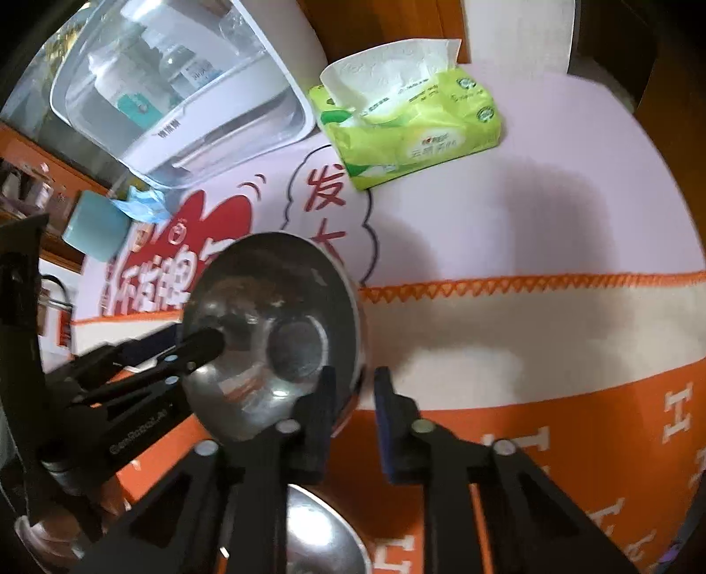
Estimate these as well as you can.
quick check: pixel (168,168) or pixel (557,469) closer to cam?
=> Pixel (557,469).
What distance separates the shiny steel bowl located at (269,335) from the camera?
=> 0.17 metres.
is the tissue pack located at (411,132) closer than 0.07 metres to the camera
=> No.
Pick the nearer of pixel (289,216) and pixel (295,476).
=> Pixel (295,476).
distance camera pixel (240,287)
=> 0.16 metres.
